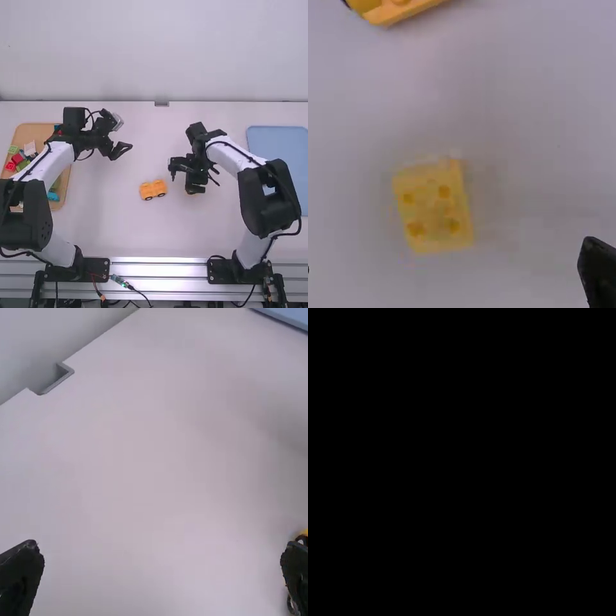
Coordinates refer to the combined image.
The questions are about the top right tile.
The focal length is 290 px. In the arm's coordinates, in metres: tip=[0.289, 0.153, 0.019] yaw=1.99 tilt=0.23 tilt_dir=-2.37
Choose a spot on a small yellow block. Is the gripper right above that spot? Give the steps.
Small yellow block: pixel (432, 206)
Where the gripper would land: (447, 209)
Gap right in the picture ≈ -0.007 m
Gap up in the picture ≈ 0.002 m
Picture right, in the arm's axes = (cos(yaw), sin(yaw)) = (cos(1.99), sin(1.99)) = (-0.407, 0.913)
Picture up, in the arm's axes = (-sin(yaw), cos(yaw)) = (-0.913, -0.407)
Move = gap right * picture right + gap up * picture up = -0.007 * (-0.407, 0.913) + 0.002 * (-0.913, -0.407) = (0.001, -0.007) m
Goal = tip + move = (0.289, 0.153) + (0.001, -0.007) = (0.290, 0.146) m
Distance to move = sqrt(0.001^2 + (-0.007)^2) = 0.007 m
Lined up (within 0.02 m)? 0.007 < 0.02, so yes
